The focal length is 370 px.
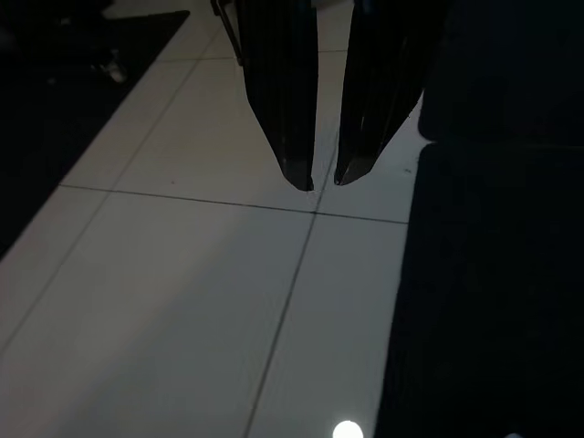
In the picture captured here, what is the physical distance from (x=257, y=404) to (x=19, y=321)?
1.650ft

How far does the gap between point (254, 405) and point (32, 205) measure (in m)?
0.725

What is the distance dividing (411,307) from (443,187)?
0.212m

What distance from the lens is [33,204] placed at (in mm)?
865

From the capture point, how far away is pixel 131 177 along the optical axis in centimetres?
85.4

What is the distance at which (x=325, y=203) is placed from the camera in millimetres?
658

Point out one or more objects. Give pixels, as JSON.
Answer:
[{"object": "tiled floor", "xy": [182, 274]}]

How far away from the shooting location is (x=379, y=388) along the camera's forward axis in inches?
17.74

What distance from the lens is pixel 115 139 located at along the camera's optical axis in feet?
3.033

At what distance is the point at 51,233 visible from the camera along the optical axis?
2.670ft

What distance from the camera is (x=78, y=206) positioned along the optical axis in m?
0.838

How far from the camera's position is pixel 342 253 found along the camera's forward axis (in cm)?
58.7

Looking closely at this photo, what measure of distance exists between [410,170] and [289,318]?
32.1 cm

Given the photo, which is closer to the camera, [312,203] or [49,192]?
[312,203]

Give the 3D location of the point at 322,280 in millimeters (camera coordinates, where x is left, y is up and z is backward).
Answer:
(-46, -101, -569)

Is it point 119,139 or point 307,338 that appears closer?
point 307,338

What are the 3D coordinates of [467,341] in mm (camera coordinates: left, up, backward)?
(-211, -153, -447)

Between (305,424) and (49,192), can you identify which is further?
(49,192)
